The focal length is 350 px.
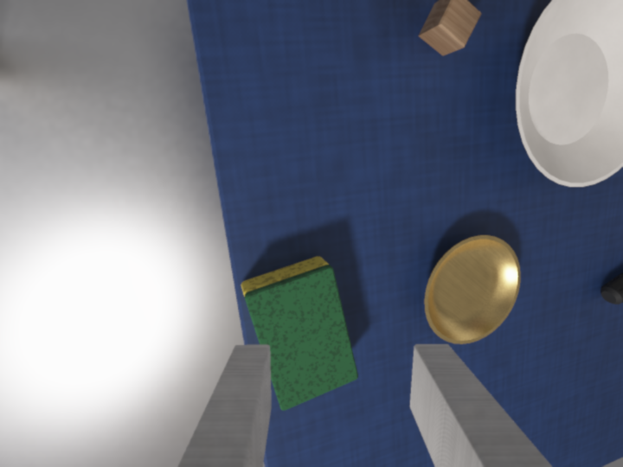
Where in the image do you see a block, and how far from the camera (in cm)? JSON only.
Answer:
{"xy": [449, 25], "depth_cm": 21.0}

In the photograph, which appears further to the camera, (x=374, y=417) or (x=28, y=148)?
(x=28, y=148)

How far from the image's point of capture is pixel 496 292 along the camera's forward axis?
11.44 inches

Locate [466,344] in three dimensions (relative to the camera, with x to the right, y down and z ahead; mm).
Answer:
(135, 97, 303)

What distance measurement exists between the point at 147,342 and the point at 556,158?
962 mm

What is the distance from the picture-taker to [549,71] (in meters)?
0.261

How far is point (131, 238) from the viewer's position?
2.794 ft

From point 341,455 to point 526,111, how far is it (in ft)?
1.008

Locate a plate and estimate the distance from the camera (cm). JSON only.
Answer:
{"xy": [574, 92], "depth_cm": 27.2}

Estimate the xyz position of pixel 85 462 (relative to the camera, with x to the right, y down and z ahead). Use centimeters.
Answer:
(-61.1, 61.8, 94.1)

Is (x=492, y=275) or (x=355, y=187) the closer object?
(x=355, y=187)

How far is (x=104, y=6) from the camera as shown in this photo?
736mm

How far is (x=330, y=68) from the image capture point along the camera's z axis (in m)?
0.217

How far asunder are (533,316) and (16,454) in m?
1.209

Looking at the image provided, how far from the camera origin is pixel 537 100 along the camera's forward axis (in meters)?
0.263

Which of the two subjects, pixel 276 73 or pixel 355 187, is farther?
pixel 355 187

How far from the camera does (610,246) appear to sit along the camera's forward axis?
1.080 feet

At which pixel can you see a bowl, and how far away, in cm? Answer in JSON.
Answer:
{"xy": [472, 289], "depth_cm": 28.6}

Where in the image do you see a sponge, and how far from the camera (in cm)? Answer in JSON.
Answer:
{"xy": [302, 329], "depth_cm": 22.3}

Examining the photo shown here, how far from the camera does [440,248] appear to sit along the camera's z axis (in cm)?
27.2

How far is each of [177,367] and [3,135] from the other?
0.680 metres
